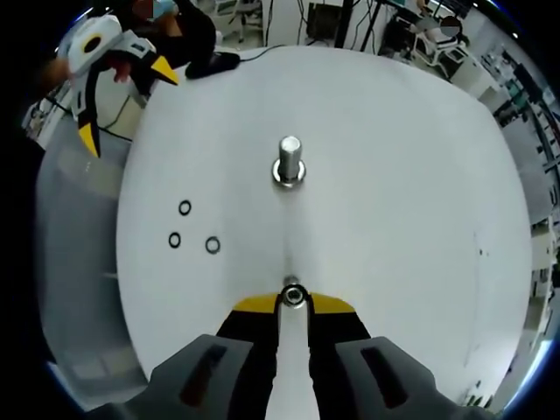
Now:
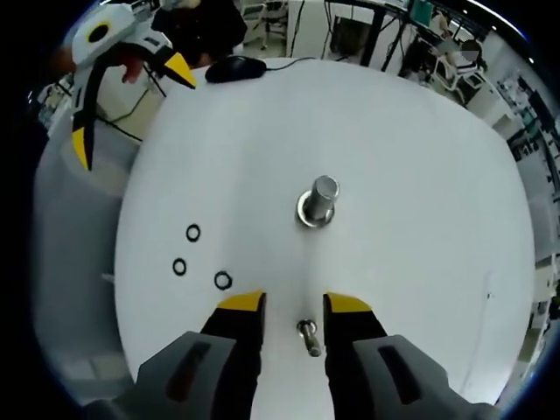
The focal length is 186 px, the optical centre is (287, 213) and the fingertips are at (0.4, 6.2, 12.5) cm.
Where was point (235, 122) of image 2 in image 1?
[215, 109]
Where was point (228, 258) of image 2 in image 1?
[217, 225]
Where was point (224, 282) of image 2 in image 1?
[214, 246]
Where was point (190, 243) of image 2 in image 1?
[182, 217]
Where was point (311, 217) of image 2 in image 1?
[286, 177]
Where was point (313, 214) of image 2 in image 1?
[287, 175]
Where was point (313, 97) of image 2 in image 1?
[286, 80]
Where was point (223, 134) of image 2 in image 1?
[205, 121]
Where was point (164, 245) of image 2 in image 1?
[159, 223]
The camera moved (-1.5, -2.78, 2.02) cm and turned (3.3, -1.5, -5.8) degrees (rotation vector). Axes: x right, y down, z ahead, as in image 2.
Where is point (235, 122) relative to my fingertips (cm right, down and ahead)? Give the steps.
Match in image 1: (215, 109)
Lens distortion: too large to triangulate
Depth by eye ≈ 22.3 cm
Right of the camera ≈ -6.9 cm
Down from the camera ≈ -12.4 cm
Offset = (right, down, depth) − fingertips = (-6.9, -12.4, 22.3) − (0.4, 6.2, 12.5) = (-7.3, -18.6, 9.8) cm
Would closing now pinch that exact spot? no
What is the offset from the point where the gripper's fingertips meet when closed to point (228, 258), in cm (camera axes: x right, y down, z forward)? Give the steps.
Match in image 1: (217, 225)
Lens distortion: too large to triangulate
Depth by eye ≈ 17.2 cm
Right of the camera ≈ -5.7 cm
Down from the camera ≈ 4.4 cm
Offset = (right, down, depth) − fingertips = (-5.7, 4.4, 17.2) − (0.4, 6.2, 12.5) = (-6.1, -1.8, 4.7) cm
Would closing now pinch that exact spot? no
